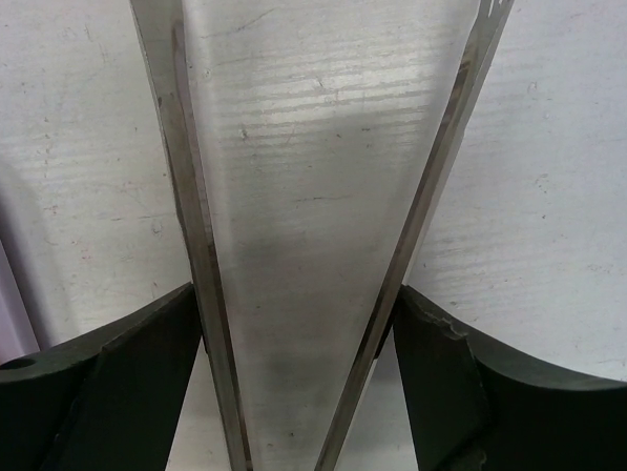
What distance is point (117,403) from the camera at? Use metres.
The camera is 0.085 m from point (117,403).
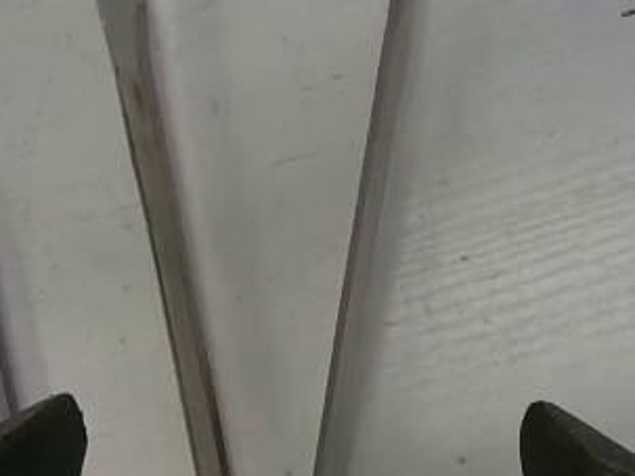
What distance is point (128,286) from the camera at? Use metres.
The camera is 0.273 m from point (128,286).
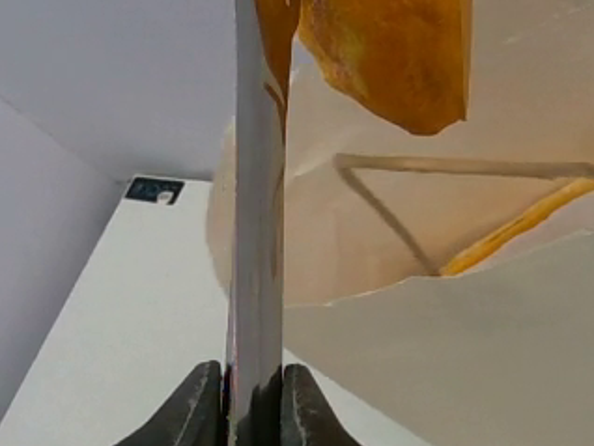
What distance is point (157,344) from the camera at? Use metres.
The camera is 0.801 m from point (157,344).
